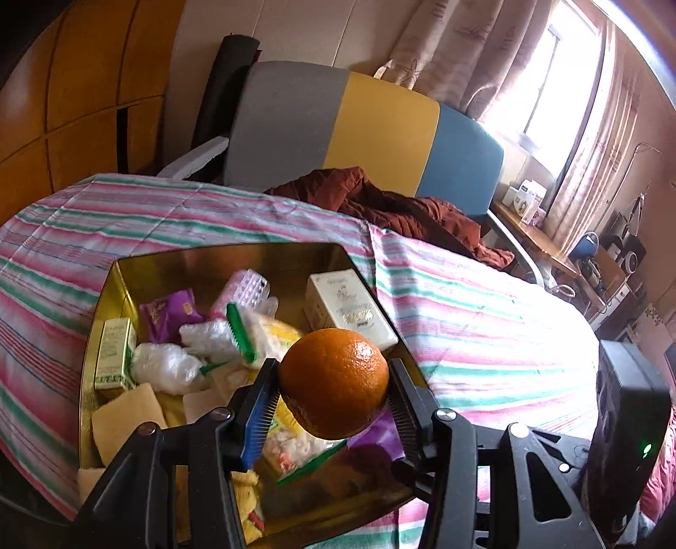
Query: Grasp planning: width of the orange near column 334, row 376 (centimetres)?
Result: approximately 4.6 cm
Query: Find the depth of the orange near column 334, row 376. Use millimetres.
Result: approximately 95 mm
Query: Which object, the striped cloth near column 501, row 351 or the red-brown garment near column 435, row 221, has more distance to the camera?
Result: the red-brown garment
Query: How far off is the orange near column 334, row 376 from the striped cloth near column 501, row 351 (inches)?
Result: approximately 14.8 in
